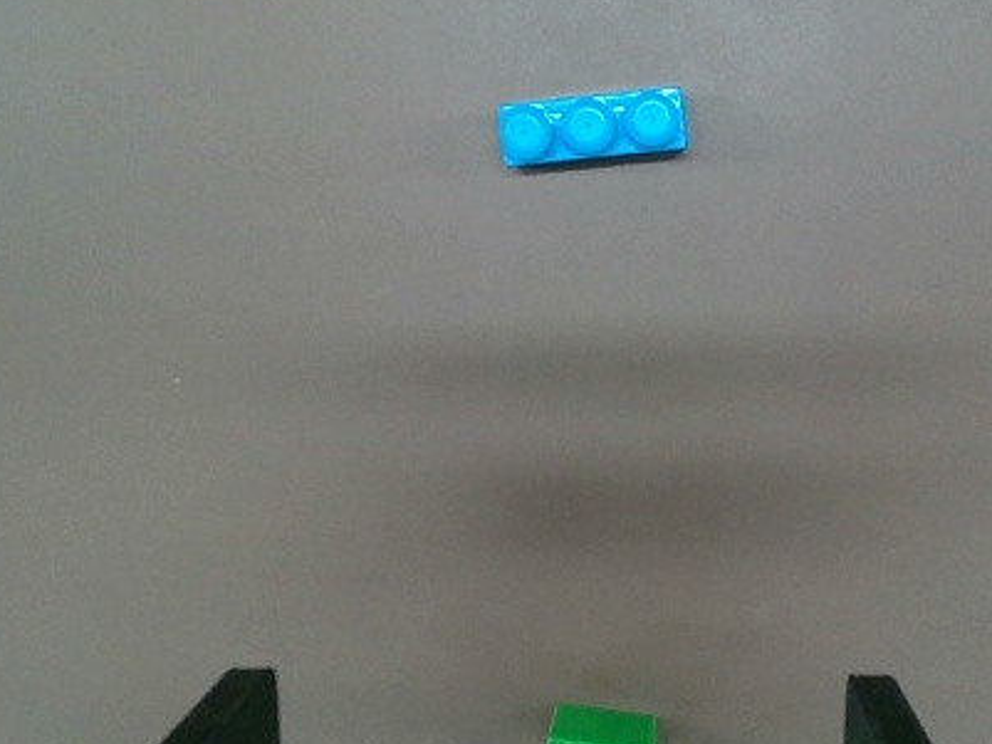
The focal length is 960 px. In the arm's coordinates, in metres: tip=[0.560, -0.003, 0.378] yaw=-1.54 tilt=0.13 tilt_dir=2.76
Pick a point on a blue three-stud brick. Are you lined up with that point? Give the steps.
Blue three-stud brick: at (614, 124)
Spot straight below the gripper: (642, 302)
Gap right in the image ≈ -0.010 m
Gap up in the image ≈ 0.098 m
Image right, in the arm's axes = (cos(yaw), sin(yaw)) = (cos(-1.54), sin(-1.54)) = (0.031, -1.000)
Image up, in the arm's axes = (-sin(yaw), cos(yaw)) = (1.000, 0.031)
Move = gap right · image right + gap up · image up = -0.010 · (0.031, -1.000) + 0.098 · (1.000, 0.031) = (0.098, 0.013) m
Goal = tip + move = (0.560, -0.003) + (0.098, 0.013) = (0.658, 0.010) m
Length of the move = √(0.098² + 0.013²) = 0.099 m
Lined up (within 0.02 m)? 0.099 ≥ 0.02, so no
